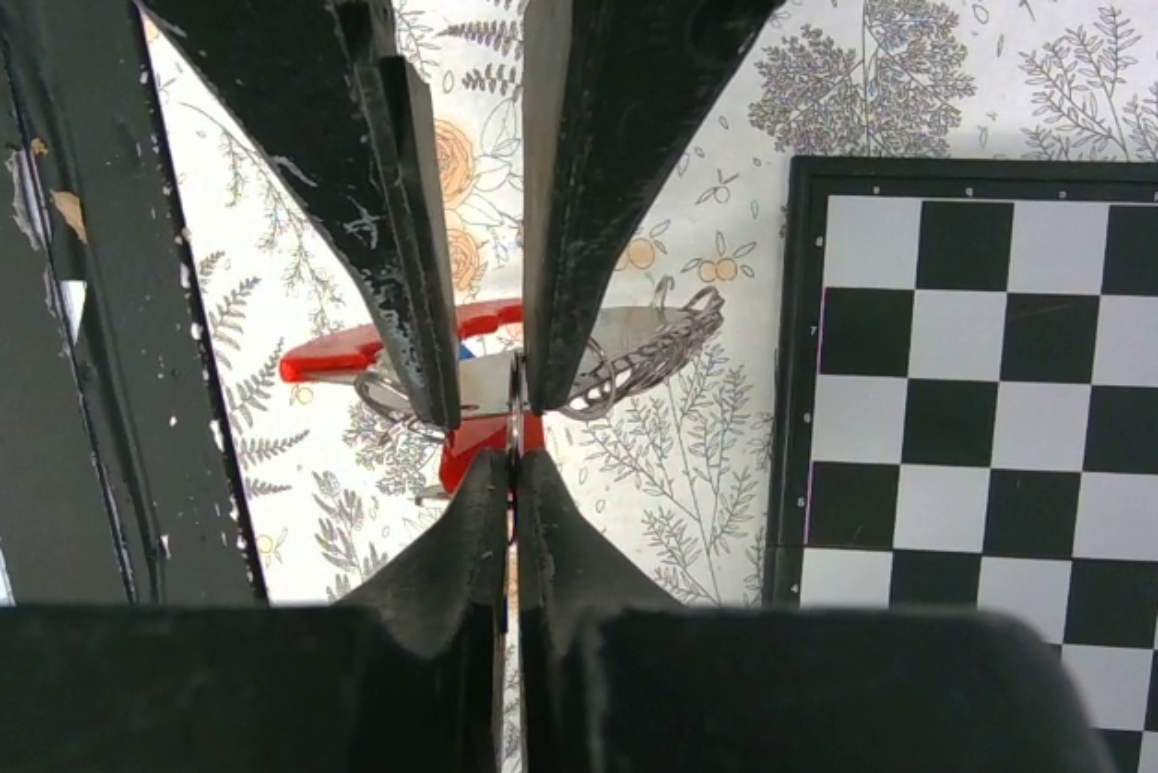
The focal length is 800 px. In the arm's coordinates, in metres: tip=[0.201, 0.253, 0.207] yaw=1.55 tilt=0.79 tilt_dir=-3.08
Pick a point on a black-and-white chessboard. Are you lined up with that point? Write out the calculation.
Black-and-white chessboard: at (1035, 358)
Where the gripper would land if lowered vertically: (554, 372)
Offset right in the image ≈ 0.191 m
Offset up in the image ≈ 0.007 m
Image right, in the arm's axes = (cos(yaw), sin(yaw)) = (cos(1.55), sin(1.55)) = (0.021, 1.000)
Image up, in the arm's axes = (-sin(yaw), cos(yaw)) = (-1.000, 0.021)
Move = offset right × image right + offset up × image up = 0.191 × (0.021, 1.000) + 0.007 × (-1.000, 0.021) = (-0.003, 0.191) m
Target = tip + move = (0.201, 0.253) + (-0.003, 0.191) = (0.198, 0.444) m
Distance to move = √((-0.003)² + 0.191²) = 0.191 m
Lined up (within 0.02 m)? 0.191 ≥ 0.02, so no
